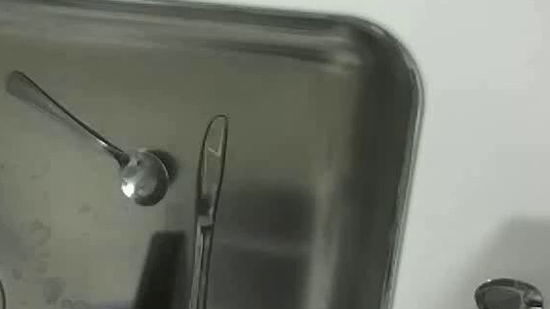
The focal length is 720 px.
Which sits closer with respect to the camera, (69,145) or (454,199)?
(454,199)

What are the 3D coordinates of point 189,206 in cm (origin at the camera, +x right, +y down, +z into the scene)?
(-7.1, 4.3, 59.0)

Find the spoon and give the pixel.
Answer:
[145, 176]

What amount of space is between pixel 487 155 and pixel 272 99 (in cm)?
18.6

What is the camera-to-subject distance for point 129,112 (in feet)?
1.868

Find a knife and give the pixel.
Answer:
(205, 205)

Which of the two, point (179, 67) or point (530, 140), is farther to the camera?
point (179, 67)

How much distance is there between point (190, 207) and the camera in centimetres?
59.0

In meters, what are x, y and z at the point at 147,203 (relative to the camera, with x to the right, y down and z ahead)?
(-0.106, 0.041, 0.590)

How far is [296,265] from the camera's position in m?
0.601

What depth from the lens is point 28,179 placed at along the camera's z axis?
23.12 inches

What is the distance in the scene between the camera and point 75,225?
1.959 ft

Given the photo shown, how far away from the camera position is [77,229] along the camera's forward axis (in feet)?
1.962

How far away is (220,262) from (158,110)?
14.0cm

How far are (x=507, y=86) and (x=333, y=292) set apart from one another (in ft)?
0.797

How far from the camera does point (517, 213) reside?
1.474ft

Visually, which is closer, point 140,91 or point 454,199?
point 454,199

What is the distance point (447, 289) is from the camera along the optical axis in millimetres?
469

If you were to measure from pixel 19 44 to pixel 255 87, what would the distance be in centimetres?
18.8
